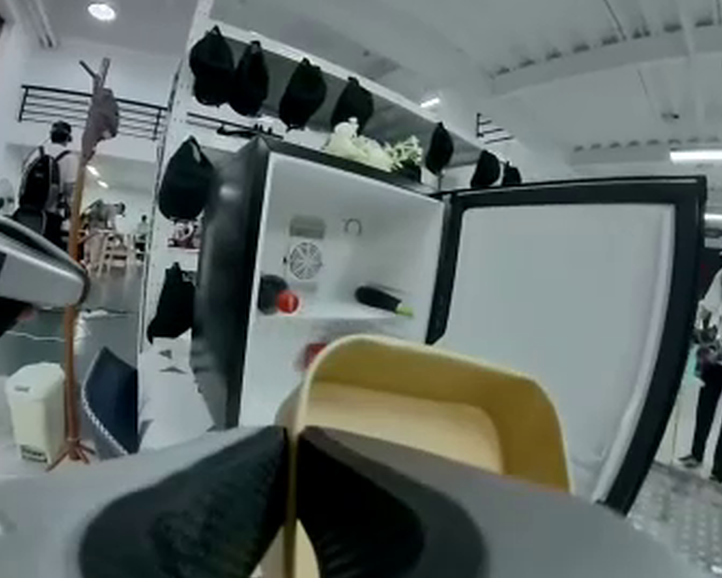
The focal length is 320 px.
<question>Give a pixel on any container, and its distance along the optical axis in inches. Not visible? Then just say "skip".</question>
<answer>(x=432, y=411), 6.8 inches</answer>
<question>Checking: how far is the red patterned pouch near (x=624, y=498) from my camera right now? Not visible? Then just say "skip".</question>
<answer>skip</answer>
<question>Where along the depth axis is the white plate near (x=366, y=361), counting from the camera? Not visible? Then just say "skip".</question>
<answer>skip</answer>
